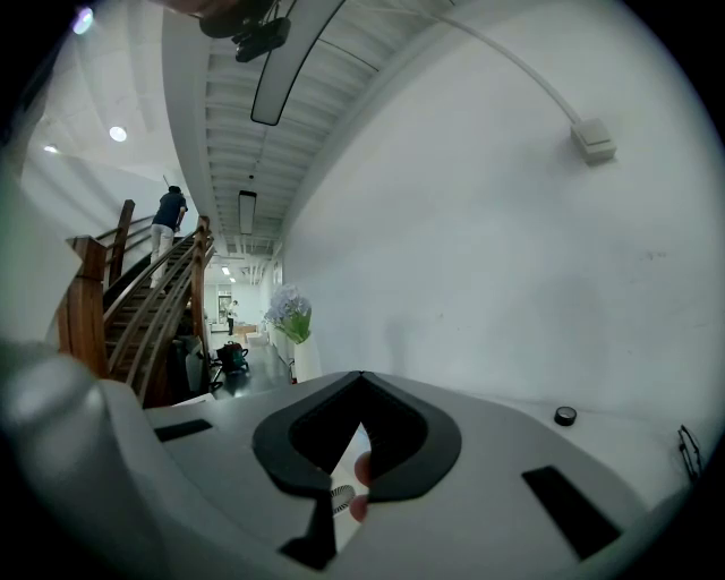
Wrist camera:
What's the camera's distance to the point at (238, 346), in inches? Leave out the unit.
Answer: 97.2
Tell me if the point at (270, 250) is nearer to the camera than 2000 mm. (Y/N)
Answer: N
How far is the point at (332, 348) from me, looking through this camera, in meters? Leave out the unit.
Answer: 1.145
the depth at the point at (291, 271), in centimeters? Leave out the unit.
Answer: 206.7
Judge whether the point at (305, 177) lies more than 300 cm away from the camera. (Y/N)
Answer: N
